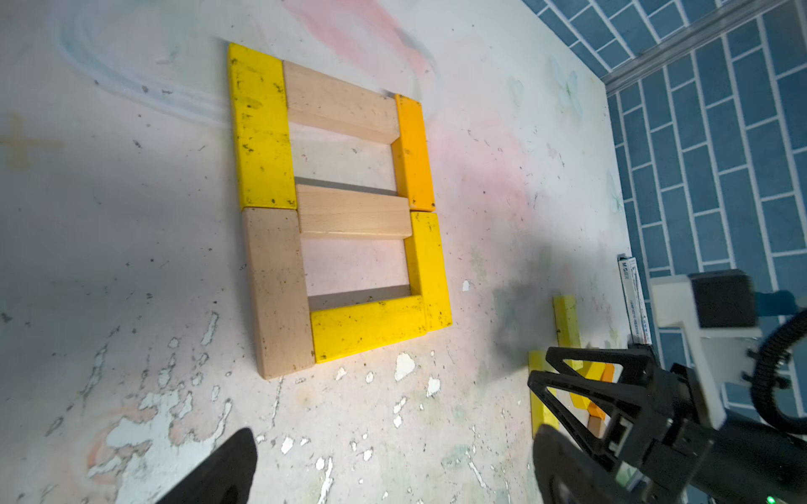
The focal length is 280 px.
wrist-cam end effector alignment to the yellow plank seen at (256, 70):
82 mm to the left; 111 mm up.
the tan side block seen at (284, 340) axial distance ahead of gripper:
63 mm.
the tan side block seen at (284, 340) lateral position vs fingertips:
62 mm to the left.
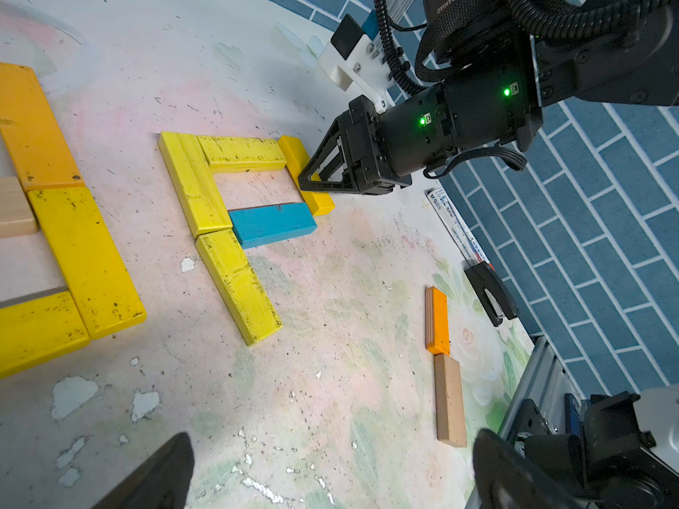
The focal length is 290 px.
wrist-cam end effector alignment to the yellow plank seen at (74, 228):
157 mm to the left; 32 mm up.
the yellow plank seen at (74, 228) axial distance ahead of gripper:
105 mm.
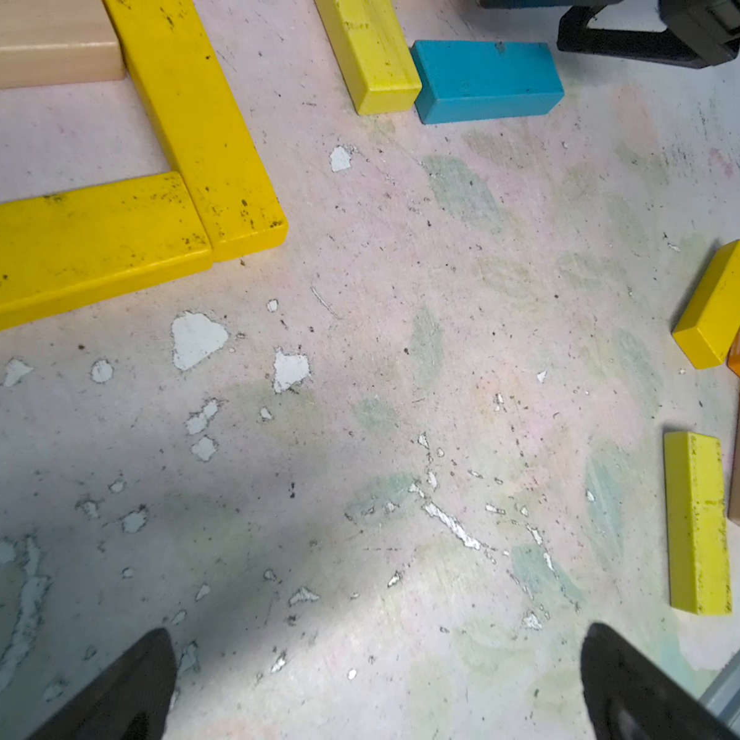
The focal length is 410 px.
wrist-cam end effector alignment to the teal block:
52 mm to the right; 126 mm up.
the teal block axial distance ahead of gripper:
185 mm.
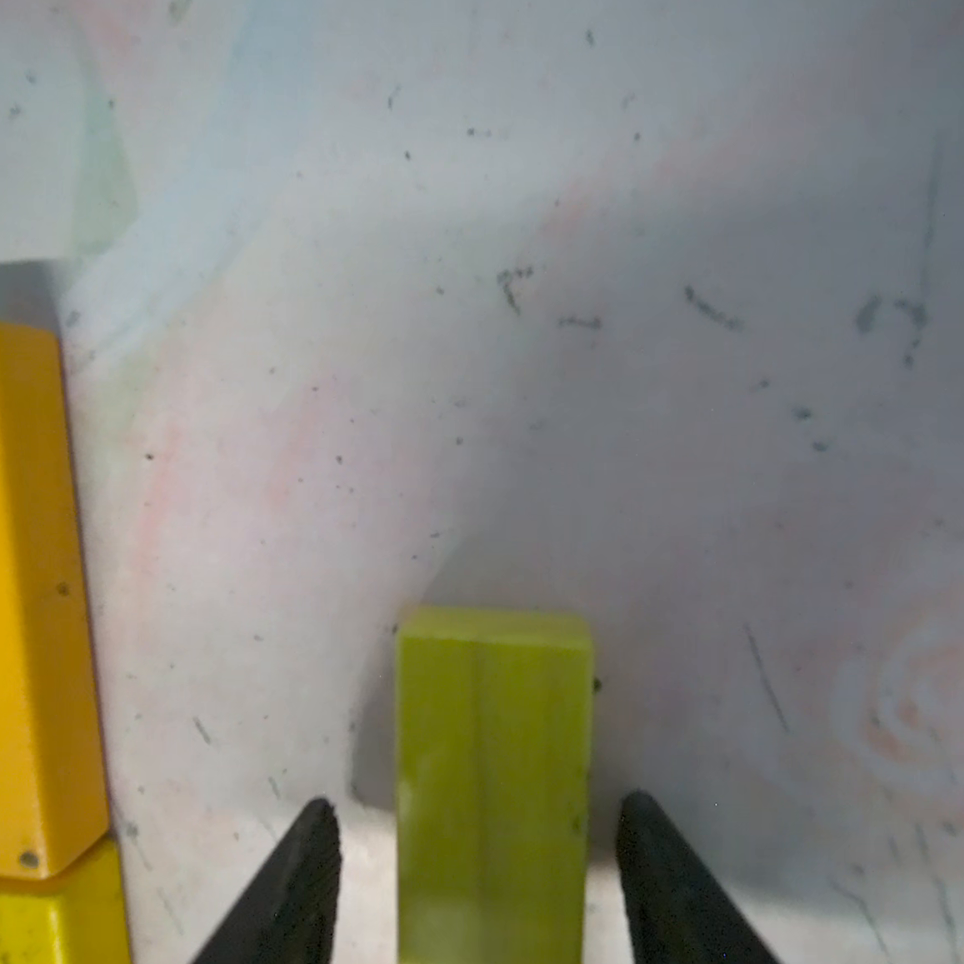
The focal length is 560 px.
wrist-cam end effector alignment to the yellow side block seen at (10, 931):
83 mm to the left; 23 mm down.
